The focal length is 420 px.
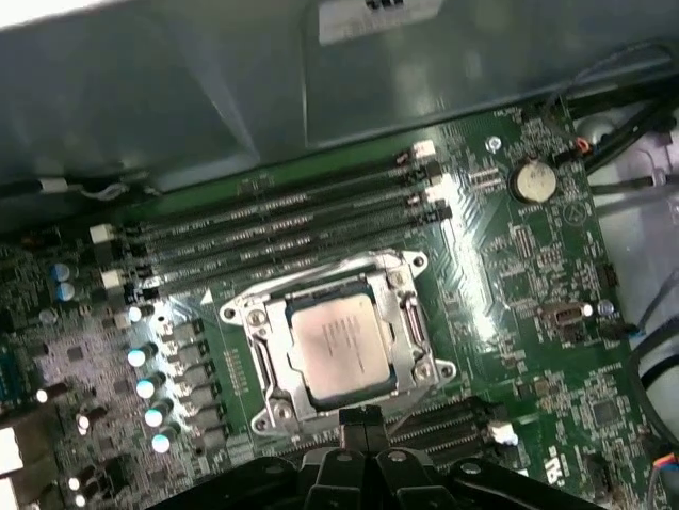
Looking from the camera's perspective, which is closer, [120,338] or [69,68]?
[69,68]

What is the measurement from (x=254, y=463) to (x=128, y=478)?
132mm

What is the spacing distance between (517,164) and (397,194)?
2.49 inches

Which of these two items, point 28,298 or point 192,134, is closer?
point 192,134

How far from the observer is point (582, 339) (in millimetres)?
210

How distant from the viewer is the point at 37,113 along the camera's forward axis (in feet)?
0.340

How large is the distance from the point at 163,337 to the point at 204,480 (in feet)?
0.233

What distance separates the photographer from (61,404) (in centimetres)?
19.6

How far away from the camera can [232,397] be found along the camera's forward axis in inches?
7.91

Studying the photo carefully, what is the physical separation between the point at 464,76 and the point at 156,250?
5.98 inches

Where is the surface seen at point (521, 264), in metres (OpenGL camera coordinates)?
(0.091, -0.005, -0.212)

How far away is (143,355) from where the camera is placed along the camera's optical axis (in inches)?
7.50

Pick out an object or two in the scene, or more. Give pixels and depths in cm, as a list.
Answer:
- motherboard socket (336, 341): 19.7 cm

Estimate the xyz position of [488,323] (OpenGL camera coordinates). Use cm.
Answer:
(7.4, -3.4, -21.0)

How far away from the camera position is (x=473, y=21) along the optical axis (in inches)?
4.49

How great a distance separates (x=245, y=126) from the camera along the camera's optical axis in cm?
15.0

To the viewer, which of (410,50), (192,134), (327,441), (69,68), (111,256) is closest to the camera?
(69,68)

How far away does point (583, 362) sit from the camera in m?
0.213
